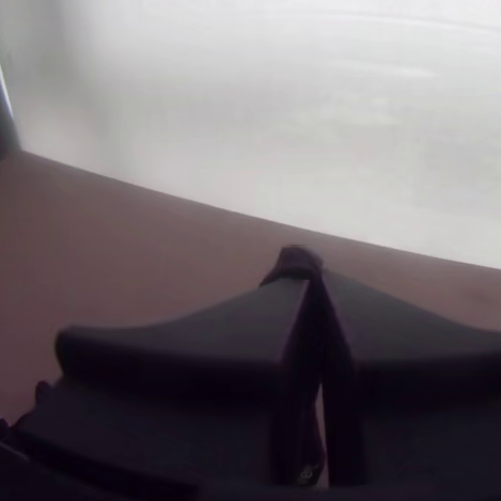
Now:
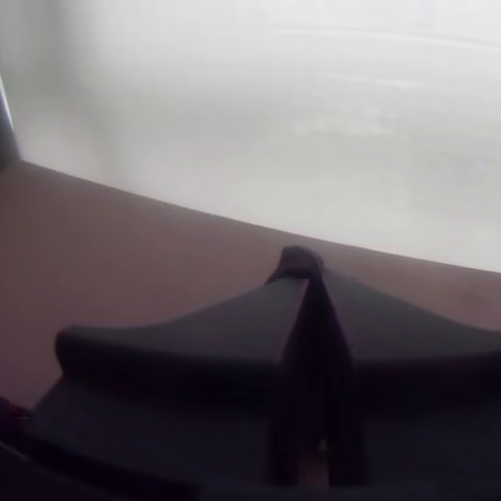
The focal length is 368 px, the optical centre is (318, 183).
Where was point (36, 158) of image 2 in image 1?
[36, 148]
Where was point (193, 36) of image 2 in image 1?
[195, 25]
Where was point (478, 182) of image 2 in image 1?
[486, 176]
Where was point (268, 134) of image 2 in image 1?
[271, 125]
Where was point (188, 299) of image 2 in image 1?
[186, 295]
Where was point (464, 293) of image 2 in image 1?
[471, 291]
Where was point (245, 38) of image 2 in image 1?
[247, 27]
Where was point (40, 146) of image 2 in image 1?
[40, 137]
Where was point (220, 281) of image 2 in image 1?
[219, 277]
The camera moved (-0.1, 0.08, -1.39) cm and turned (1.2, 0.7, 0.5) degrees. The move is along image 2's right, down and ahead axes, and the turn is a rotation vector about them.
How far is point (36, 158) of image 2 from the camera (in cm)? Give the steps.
In image 1: (36, 148)
Lens distortion: too large to triangulate
Depth by eye ≈ 83.9 cm
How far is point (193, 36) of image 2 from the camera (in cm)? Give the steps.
In image 1: (195, 25)
Lens distortion: too large to triangulate
Depth by eye ≈ 49.2 cm
